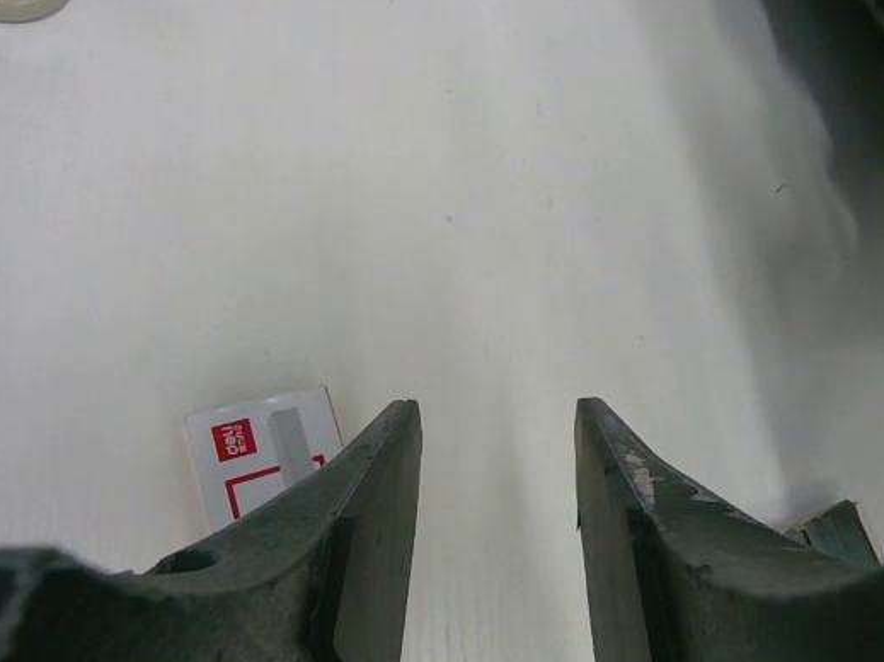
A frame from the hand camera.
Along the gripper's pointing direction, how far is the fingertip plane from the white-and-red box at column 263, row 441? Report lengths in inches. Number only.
0.9
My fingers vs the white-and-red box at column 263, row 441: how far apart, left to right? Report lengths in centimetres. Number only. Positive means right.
-6.5
